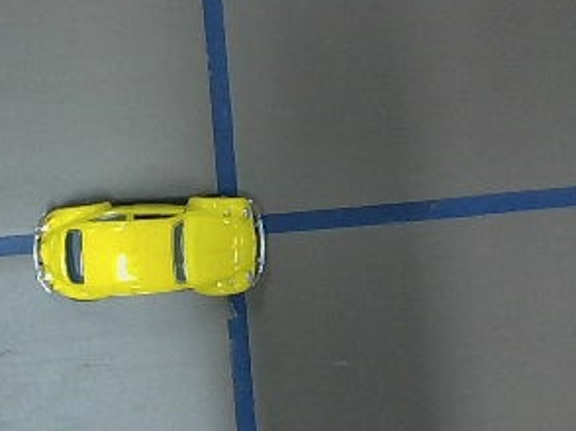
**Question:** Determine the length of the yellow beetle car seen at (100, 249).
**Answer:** approximately 0.111 metres

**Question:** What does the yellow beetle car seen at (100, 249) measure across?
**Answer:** approximately 0.042 metres

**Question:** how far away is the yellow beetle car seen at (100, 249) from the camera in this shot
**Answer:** approximately 0.423 metres

